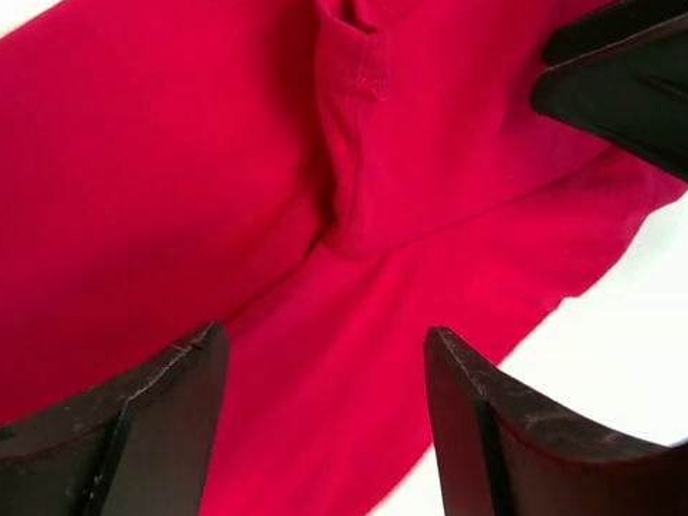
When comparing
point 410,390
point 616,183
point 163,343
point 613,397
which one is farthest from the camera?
point 613,397

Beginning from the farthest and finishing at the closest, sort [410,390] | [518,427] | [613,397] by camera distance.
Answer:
[613,397] → [410,390] → [518,427]

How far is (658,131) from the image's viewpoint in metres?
0.19

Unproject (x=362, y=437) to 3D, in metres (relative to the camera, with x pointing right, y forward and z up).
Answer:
(0.007, 0.221, -0.072)

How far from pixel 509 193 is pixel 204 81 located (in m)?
0.13

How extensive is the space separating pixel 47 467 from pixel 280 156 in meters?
0.13

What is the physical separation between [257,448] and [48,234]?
0.331 feet

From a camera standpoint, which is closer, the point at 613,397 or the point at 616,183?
the point at 616,183

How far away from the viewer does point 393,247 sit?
207 millimetres

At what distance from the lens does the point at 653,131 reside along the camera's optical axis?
7.38 inches

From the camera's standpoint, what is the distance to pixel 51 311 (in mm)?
151

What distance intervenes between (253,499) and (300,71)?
151 millimetres

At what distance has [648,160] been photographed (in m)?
0.19

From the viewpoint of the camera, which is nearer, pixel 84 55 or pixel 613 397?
pixel 84 55

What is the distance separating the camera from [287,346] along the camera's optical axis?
0.19 meters

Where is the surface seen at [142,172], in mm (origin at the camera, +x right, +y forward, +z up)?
(-58, 160, 24)

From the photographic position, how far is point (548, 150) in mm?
240

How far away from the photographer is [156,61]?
15.7cm

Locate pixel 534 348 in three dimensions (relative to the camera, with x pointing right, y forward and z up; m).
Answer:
(0.097, 0.284, -0.046)

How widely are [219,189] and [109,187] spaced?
3.2 centimetres

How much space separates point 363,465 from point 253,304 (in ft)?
0.29

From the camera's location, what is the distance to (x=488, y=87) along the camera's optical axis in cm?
21.1

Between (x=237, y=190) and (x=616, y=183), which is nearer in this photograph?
(x=237, y=190)
